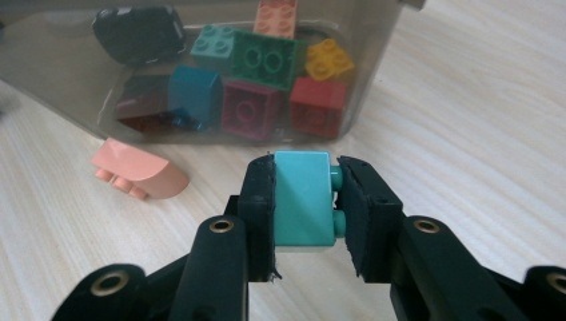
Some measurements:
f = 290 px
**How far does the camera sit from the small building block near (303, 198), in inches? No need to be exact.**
about 4 in

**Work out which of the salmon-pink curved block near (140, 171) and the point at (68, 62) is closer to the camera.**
the point at (68, 62)

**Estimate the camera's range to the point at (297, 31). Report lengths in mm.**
about 112 mm

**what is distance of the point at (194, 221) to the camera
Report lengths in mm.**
about 183 mm

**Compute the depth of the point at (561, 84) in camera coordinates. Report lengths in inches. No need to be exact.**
about 8 in

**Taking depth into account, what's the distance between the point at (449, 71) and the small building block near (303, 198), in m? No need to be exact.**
about 0.19 m

